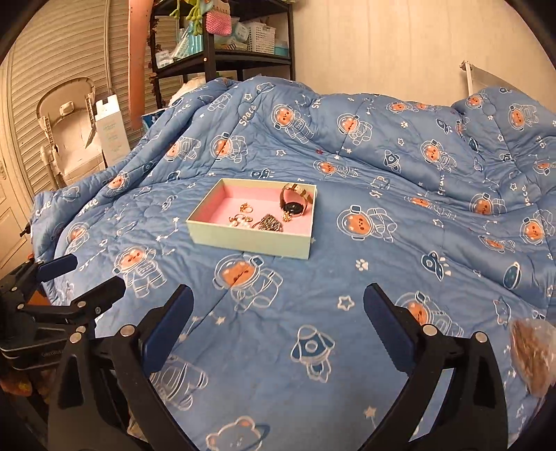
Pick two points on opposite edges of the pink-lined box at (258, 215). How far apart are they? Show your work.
Physical size ≈ 21.3 cm
Edges: (195, 208), (312, 222)
Size in the image = √((312 - 195)² + (222 - 208)²) = 118 px
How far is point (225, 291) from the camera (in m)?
0.274
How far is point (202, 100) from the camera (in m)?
0.590
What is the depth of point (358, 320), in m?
0.227
